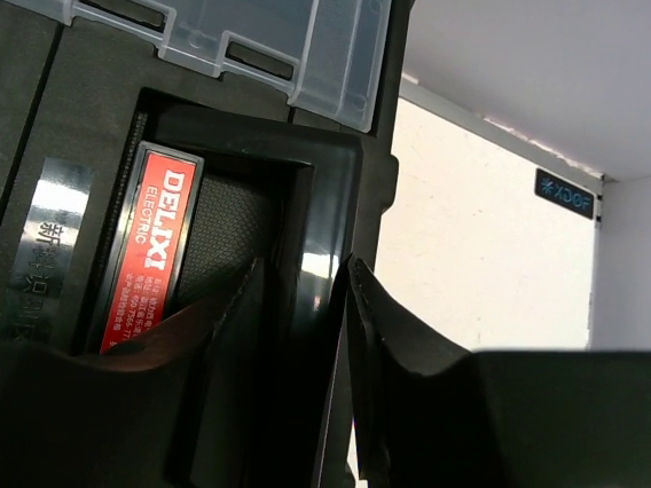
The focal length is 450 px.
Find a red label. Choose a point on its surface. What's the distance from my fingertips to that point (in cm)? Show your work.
Where the fingertips would meet: pixel (305, 270), depth ≈ 14.9 cm
Red label: pixel (159, 207), depth ≈ 13.7 cm
Forward = object depth - fingertip depth = 13.7 - 14.9 = -1.2 cm
Right of the fingertips ≈ -4.4 cm
Down from the fingertips ≈ -2.0 cm
Total distance = √(forward² + right² + down²) = √((-1.2)² + (-4.4)² + (-2.0)²) = 5.0 cm
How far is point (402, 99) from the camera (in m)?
0.450
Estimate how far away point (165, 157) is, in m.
0.139
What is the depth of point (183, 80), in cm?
14.3
